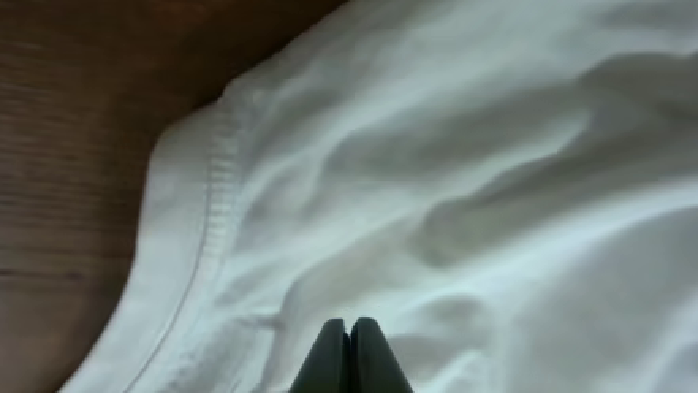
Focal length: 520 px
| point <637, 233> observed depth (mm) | 168 |
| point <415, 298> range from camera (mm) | 158 |
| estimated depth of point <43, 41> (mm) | 118 |
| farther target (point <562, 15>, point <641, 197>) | point <641, 197> |
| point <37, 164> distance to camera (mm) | 129 |
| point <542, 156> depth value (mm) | 150 |
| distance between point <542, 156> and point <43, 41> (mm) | 134 |
